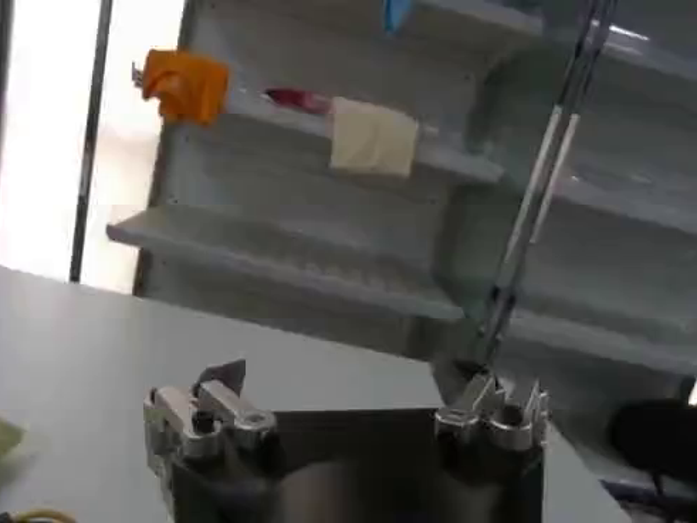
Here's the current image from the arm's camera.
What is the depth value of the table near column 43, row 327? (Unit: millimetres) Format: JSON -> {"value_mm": 473}
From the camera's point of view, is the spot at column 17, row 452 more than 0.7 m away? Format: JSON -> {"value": false}
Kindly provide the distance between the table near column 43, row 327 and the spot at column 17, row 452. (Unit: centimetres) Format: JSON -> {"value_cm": 19.5}
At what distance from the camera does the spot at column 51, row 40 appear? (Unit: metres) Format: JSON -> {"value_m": 1.577}
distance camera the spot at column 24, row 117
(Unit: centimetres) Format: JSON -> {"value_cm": 163.1}
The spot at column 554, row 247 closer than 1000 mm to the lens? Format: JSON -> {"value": false}
